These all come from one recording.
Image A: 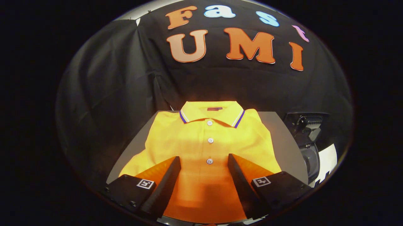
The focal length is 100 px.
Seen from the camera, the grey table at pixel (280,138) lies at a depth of 18.6 cm.
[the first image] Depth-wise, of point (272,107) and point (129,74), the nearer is point (129,74).
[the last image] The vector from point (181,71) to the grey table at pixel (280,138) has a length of 83.0 cm.
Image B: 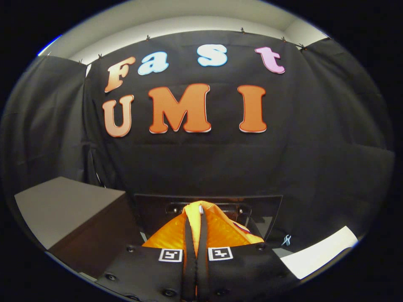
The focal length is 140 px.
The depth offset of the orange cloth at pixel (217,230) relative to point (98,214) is -10.6 cm.
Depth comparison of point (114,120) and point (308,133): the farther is point (114,120).
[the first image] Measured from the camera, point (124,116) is 56.8 cm away.
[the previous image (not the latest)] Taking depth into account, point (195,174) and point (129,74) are 81.3 cm apart.
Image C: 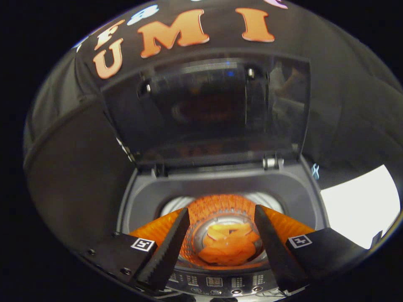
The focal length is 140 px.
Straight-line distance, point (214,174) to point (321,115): 85.8 cm.
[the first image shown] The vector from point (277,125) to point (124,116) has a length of 85.7 cm.
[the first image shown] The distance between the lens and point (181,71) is 75.6 cm.
